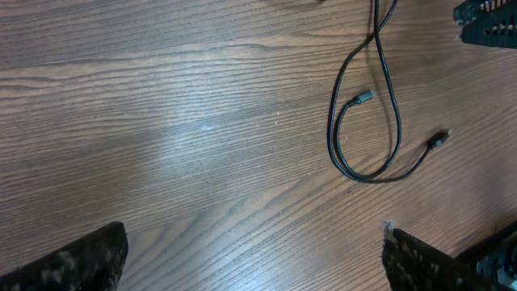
What is the remaining forward travel for the fingers to reach the small plug seen at <437, 141>?
a. 27.2 cm
b. 14.3 cm
c. 51.7 cm
a.
Should the end effector go left or right so it's aligned with the small plug seen at <437, 141>?
a. left
b. right
b.
